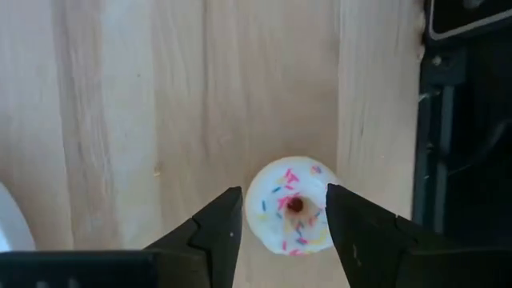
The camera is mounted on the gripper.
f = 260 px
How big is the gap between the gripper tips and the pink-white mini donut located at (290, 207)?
2.3cm
